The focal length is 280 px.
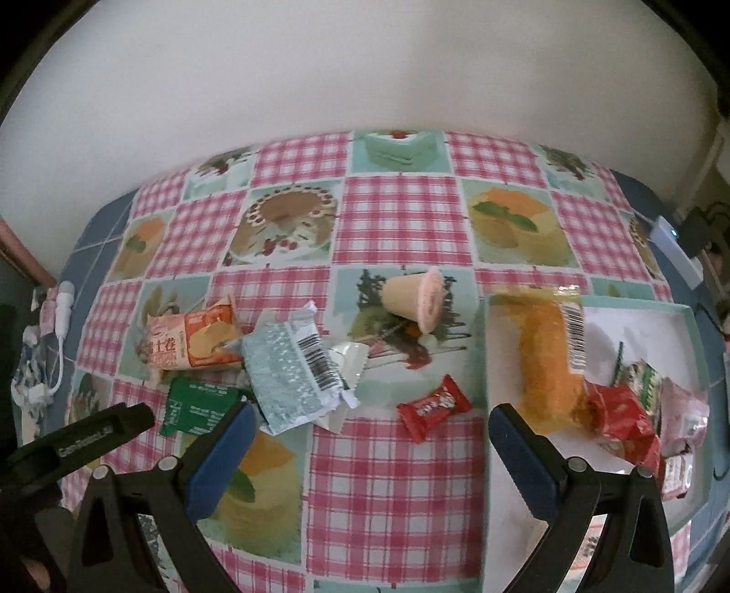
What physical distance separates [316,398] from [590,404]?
18.0 centimetres

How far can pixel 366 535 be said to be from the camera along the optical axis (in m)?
0.147

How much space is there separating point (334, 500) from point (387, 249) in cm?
20.5

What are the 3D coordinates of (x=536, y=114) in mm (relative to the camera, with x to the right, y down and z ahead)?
(242, -302, 269)

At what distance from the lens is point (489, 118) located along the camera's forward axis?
295mm

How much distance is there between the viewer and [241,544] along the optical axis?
0.470 feet

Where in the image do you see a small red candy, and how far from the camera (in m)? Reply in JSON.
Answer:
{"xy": [434, 406], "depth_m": 0.170}

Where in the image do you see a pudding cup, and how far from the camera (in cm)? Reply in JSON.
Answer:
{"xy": [418, 301], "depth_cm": 17.8}

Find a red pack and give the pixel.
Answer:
(621, 420)

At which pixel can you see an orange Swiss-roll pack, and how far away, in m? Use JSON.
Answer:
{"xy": [190, 342], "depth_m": 0.184}

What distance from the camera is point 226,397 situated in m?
0.171

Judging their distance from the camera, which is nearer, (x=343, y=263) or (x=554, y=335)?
(x=554, y=335)

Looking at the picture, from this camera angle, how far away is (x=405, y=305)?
0.620 feet

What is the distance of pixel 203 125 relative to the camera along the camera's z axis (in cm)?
30.8

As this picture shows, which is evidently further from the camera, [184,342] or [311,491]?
[184,342]

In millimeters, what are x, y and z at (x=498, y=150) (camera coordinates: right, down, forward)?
(167, -221, 285)

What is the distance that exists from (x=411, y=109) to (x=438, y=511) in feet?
1.451

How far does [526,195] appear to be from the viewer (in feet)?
0.860

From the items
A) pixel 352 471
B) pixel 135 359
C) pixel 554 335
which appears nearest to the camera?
pixel 554 335

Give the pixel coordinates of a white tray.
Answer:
(639, 315)

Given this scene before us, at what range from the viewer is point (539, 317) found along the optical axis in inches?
6.23

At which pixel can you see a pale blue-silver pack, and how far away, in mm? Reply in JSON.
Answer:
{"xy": [292, 374], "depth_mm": 156}

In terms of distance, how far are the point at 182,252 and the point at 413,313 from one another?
0.277 m
